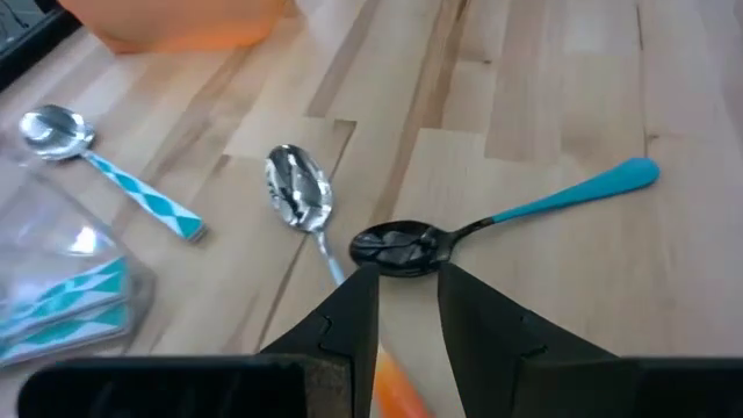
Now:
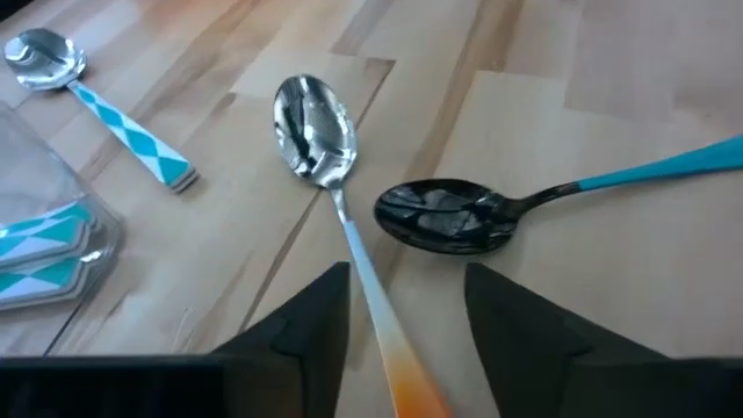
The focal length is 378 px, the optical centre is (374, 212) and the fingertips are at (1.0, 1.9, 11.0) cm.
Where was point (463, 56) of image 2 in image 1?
[410, 116]
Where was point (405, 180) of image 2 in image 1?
[370, 224]
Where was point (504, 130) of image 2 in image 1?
[441, 177]
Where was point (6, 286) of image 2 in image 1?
[75, 329]
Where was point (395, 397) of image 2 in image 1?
[380, 403]
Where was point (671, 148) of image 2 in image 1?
[559, 184]
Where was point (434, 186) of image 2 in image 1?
[390, 229]
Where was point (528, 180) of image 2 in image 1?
[459, 216]
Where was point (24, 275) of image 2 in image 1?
[88, 320]
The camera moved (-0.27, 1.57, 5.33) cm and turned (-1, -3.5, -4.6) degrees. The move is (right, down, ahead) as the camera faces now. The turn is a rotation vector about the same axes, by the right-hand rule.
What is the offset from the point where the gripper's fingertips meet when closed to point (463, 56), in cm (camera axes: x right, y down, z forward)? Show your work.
In image 1: (410, 116)
Lens distortion: small
With the camera's turn undone = (410, 116) rotated by (1, 3.5, 4.6) degrees = (442, 112)
Shift in y = 112 − 56 = 56 px
Pixels from centre = 112 − 212 = -100 px
Depth = (focal length × move down − pixels from centre × move ahead) ÷ shift = (378 × 1.57 − (-100) × 5.33) ÷ 56 = (593.46 − (-533)) ÷ 56 = 1126.46 ÷ 56 = 20.1 cm
Right of the camera = (x − centre x) × depth ÷ focal length = (463 − 374) × 20.1 ÷ 378 = 4.7 cm
Down from the camera = (y − centre y) × depth ÷ focal length = (56 − 212) × 20.1 ÷ 378 = -8.3 cm
Offset = (right, down, depth) − fingertips = (4.7, -8.3, 20.1) − (1.0, 1.9, 11.0) = (3.7, -10.2, 9.1) cm
Is that point where the fingertips would close? no
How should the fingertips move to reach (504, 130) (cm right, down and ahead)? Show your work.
In image 1: (441, 177)
Lens distortion: small
With the camera's turn undone = (441, 177) rotated by (1, 3.5, 4.6) degrees = (468, 176)
Shift in y = 176 − 130 = 46 px
Pixels from centre = 176 − 212 = -36 px
Depth = (focal length × move down − pixels from centre × move ahead) ÷ shift = (378 × 1.57 − (-36) × 5.33) ÷ 46 = (593.46 − (-191.88)) ÷ 46 = 785.34 ÷ 46 = 17.1 cm
Right of the camera = (x − centre x) × depth ÷ focal length = (504 − 374) × 17.1 ÷ 378 = 5.9 cm
Down from the camera = (y − centre y) × depth ÷ focal length = (130 − 212) × 17.1 ÷ 378 = -3.7 cm
Offset = (right, down, depth) − fingertips = (5.9, -3.7, 17.1) − (1.0, 1.9, 11.0) = (4.9, -5.6, 6.1) cm
Is that point where the fingertips would close? no
